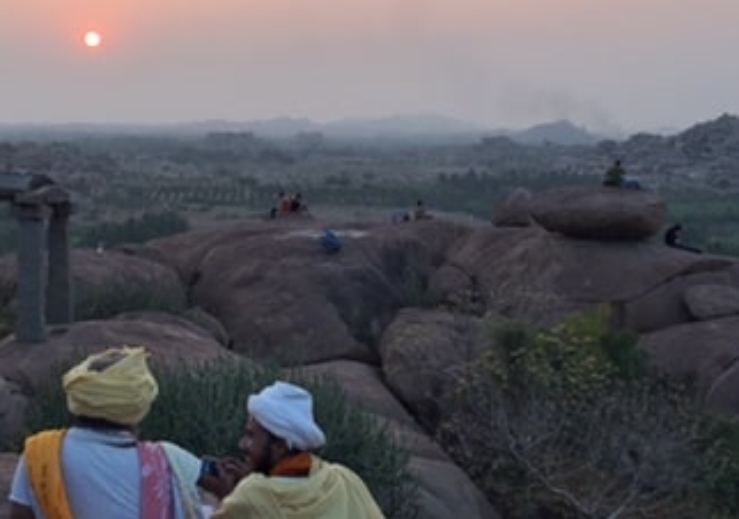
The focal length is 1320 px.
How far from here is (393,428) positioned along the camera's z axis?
15852mm

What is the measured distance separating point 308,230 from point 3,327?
862 cm

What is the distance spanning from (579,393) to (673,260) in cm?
805

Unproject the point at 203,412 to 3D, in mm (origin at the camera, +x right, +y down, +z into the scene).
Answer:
(-1424, 1308, 11221)

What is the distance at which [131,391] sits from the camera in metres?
5.04

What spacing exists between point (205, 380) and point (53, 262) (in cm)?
684

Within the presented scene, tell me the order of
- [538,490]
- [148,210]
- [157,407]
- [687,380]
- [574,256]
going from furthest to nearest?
[148,210] → [574,256] → [687,380] → [538,490] → [157,407]

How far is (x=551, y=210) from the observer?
23.9m

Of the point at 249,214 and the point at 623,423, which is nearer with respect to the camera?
the point at 623,423

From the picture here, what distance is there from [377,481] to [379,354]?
9.73 metres

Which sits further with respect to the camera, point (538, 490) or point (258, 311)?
point (258, 311)

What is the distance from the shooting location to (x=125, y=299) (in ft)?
69.6

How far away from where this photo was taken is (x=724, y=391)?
61.8 ft

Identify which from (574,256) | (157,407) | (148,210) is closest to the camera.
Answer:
(157,407)

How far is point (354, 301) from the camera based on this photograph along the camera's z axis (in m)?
22.7

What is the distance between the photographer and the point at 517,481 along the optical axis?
50.2 feet

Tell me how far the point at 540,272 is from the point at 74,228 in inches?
1335

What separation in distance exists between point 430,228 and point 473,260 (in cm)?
225

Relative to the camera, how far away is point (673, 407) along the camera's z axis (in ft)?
54.9

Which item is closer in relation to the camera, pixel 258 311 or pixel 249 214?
pixel 258 311

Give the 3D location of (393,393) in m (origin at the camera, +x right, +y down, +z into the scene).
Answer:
(0.34, 1.93, 19.06)

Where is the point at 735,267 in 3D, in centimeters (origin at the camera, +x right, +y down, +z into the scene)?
(620, 13, 2307)

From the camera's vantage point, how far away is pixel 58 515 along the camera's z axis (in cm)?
492
